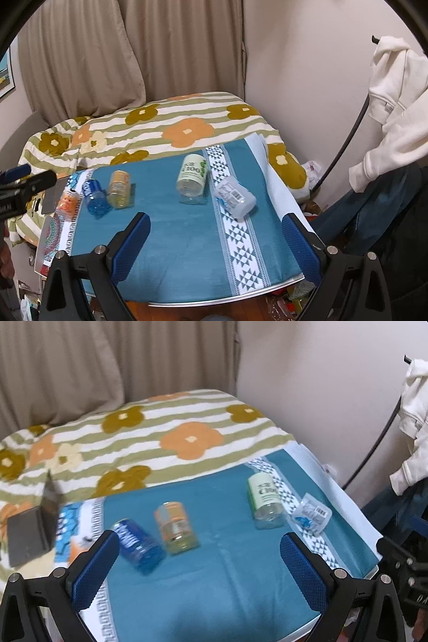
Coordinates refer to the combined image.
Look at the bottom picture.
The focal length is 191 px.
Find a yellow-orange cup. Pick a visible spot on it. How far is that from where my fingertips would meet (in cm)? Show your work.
Where the fingertips would meet: at (200, 527), depth ≈ 13.1 cm
Yellow-orange cup: at (175, 528), depth ≈ 31.1 cm
Forward = object depth − fingertip depth = 31.1 − 13.1 = 18.0 cm
Right of the fingertips ≈ -4.3 cm
Down from the fingertips ≈ 4.9 cm
Total distance = √(forward² + right² + down²) = √(18.0² + (-4.3)² + 4.9²) = 19.1 cm
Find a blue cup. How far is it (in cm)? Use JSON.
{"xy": [137, 546], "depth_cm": 28.4}
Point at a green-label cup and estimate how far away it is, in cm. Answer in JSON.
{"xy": [265, 500], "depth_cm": 35.1}
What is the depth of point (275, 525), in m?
0.377
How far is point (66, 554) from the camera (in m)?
0.311
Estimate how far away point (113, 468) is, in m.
0.768
